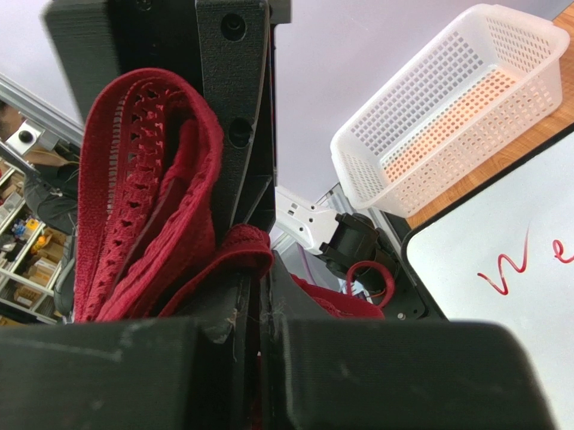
When the spot at pixel 53,254 and the spot at pixel 342,127 are compared by distance to the camera, the closer is the spot at pixel 342,127.
In camera coordinates, the spot at pixel 156,142 has a depth of 0.111 m.
Behind the spot at pixel 425,366, at a greater camera distance, sits the spot at pixel 298,165, by 0.824 m.
The spot at pixel 298,165 and the spot at pixel 156,142 are 0.754 m apart.
In the real scene, the spot at pixel 425,366 and the spot at pixel 342,127 are separated by 0.791 m, point to point.
